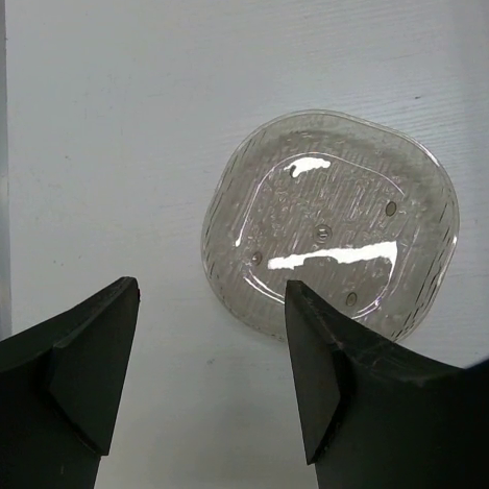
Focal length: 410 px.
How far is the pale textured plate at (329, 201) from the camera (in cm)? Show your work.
Physical size ≈ 15.0 cm
Edge pixels: (218, 186), (442, 277)
Apparent size = sqrt((442 - 218)^2 + (277 - 186)^2) = 242 px
Distance from the camera = focal length * physical size / apparent size = 410 * 15.0 / 242 = 25.4 cm
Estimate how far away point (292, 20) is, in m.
0.282
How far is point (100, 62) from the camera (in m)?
0.312
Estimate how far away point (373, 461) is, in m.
0.065
